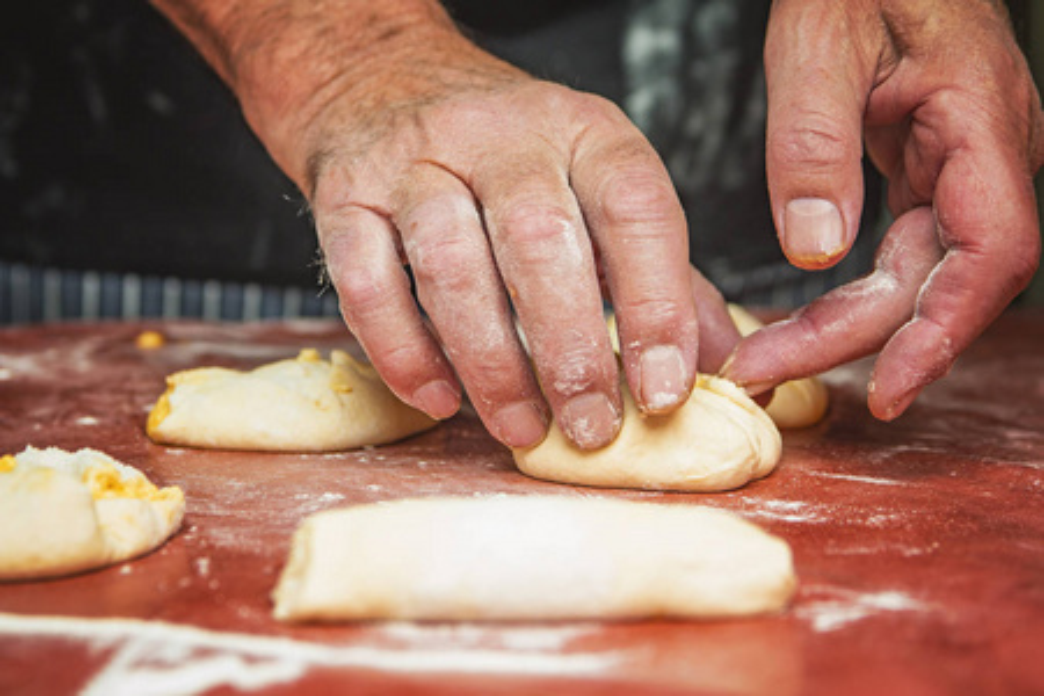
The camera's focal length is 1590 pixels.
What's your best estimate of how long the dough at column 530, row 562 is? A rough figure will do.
5 in
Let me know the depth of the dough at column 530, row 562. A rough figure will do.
14 in
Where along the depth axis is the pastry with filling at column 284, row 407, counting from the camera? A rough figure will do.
20 in
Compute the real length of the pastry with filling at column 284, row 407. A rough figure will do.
4 in
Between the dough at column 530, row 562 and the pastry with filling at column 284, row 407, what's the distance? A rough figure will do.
7 in
